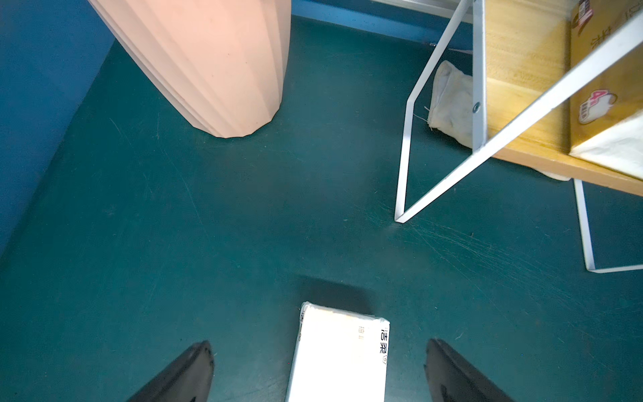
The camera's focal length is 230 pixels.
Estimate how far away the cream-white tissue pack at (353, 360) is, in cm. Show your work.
True size ~ 8.7 cm
Edges: (295, 351), (386, 366)
Apparent size = sqrt((386 - 295)**2 + (366 - 351)**2) = 92 px
Depth = focal length * true size / apparent size = 230 * 8.7 / 92 = 21.7 cm
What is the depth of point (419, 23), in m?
0.372
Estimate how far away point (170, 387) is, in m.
0.067
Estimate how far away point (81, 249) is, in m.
0.257
